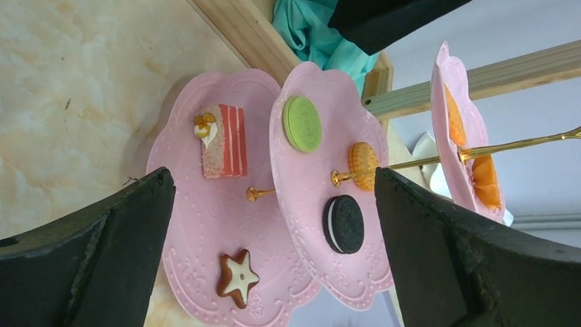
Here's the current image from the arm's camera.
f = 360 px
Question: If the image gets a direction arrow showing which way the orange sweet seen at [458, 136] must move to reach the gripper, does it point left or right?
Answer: left

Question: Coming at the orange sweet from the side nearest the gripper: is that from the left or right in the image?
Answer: left

